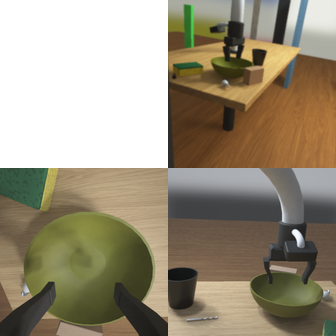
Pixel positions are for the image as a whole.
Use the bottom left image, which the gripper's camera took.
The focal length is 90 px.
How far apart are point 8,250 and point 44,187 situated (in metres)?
0.146

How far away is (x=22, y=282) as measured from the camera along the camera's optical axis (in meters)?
0.207

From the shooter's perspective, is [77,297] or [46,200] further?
[77,297]

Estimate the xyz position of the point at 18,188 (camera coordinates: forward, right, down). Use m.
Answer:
(0.117, -0.085, -0.083)

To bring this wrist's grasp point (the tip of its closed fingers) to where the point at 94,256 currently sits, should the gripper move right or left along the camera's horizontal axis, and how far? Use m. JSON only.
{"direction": "right", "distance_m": 0.020}

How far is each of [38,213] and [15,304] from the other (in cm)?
23.6

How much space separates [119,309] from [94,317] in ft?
0.152

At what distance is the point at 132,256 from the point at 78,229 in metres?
0.096

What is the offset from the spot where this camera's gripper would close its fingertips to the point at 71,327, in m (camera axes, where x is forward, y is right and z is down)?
(0.037, -0.023, 0.081)

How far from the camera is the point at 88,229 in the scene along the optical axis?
143mm

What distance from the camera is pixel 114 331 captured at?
3.808 ft

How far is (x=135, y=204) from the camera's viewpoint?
14.8 cm

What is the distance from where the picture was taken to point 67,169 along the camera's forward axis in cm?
13.7

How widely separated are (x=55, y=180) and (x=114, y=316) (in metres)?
0.242

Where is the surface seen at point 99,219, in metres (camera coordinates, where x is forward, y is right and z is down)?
(0.113, 0.019, -0.041)

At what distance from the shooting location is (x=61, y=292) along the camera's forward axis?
17.7cm

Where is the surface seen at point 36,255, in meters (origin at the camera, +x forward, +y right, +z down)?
(0.134, -0.072, 0.006)

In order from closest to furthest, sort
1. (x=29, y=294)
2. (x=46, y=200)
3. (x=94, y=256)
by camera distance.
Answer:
(x=46, y=200) → (x=94, y=256) → (x=29, y=294)

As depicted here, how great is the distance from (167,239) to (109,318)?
0.175 metres

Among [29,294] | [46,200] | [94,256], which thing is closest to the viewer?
[46,200]

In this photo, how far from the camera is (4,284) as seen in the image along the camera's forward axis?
21.1cm

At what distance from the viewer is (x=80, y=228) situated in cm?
14.0

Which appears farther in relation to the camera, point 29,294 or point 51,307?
point 29,294

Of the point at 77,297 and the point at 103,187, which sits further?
the point at 77,297

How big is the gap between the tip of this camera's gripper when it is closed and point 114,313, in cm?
8.6

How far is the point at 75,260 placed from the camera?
0.588 ft

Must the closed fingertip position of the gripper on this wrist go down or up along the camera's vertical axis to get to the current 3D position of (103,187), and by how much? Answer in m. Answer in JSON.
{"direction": "up", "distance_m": 0.153}
